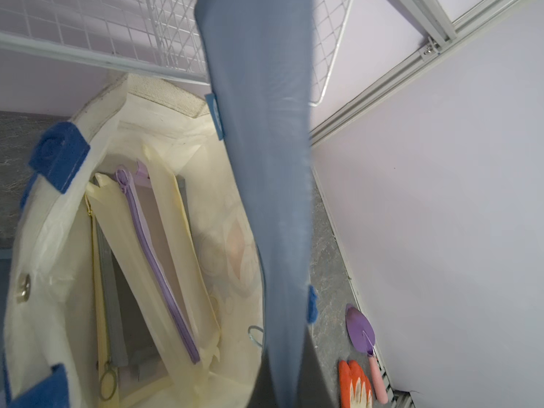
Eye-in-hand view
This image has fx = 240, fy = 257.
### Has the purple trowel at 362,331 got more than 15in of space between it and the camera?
Yes.

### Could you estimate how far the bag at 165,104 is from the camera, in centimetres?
22.5cm.

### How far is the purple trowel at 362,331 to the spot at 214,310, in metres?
0.409m.

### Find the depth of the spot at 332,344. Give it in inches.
21.7in.

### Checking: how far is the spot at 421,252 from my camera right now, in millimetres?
578mm.

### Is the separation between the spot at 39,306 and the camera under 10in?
Yes.

